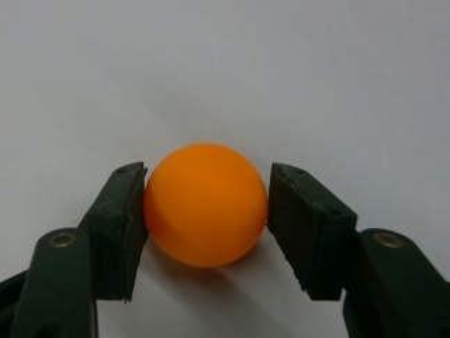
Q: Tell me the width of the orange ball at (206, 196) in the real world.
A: The span of the orange ball at (206, 196) from edge to edge is 35 millimeters.
